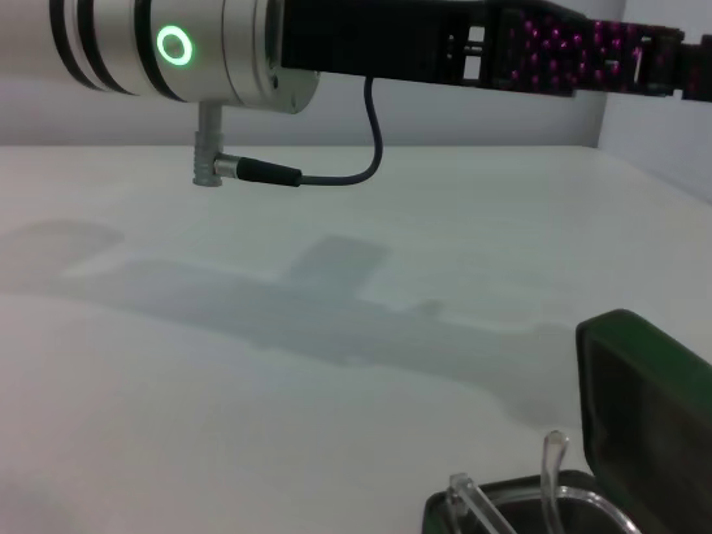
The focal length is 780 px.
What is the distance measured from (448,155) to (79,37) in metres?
0.52

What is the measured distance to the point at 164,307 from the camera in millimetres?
400

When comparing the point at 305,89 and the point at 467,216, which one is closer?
the point at 305,89

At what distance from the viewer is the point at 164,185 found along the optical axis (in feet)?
1.91

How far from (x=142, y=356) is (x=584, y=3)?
0.55 meters

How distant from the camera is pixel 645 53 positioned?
8.49 inches

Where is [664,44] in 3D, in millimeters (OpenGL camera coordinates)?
(84, 60, -214)

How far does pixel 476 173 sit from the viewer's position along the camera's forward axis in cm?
69.3

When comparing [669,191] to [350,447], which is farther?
[669,191]

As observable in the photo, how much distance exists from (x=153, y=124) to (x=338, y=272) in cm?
27.6

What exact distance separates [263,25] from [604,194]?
491 millimetres

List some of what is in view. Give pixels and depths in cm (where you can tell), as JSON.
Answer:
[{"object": "case", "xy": [686, 441], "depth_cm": 20.9}, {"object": "glasses", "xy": [555, 513]}]

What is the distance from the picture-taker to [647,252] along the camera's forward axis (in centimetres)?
54.0

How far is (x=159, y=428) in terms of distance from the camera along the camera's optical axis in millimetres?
304

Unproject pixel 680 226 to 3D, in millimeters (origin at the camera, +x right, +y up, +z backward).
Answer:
(249, 31, -600)

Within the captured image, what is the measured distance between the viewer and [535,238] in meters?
0.55

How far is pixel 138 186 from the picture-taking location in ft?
1.88

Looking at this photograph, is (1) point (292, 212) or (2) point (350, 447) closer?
(2) point (350, 447)
